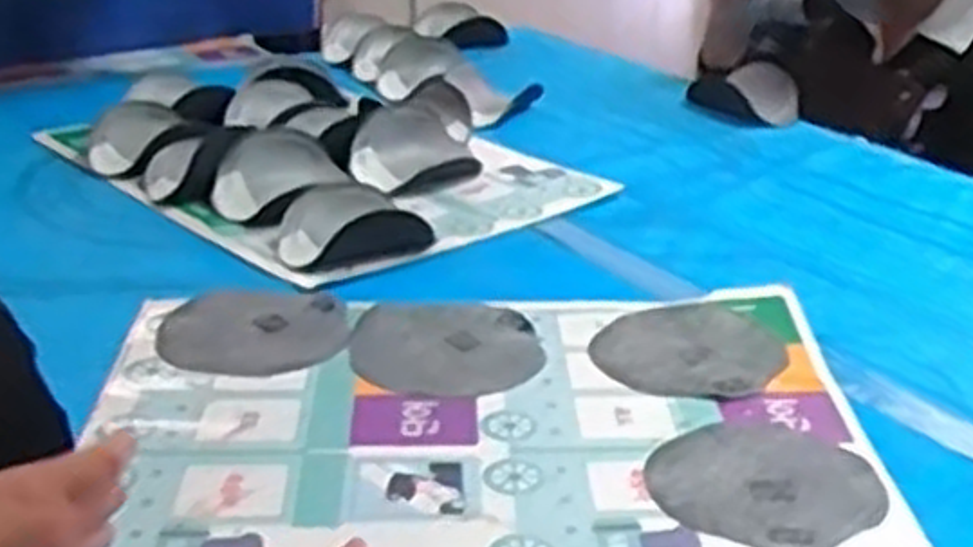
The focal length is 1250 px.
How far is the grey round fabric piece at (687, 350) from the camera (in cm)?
96.7
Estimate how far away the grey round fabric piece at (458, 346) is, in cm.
94.8
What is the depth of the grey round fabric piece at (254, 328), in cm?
98.6
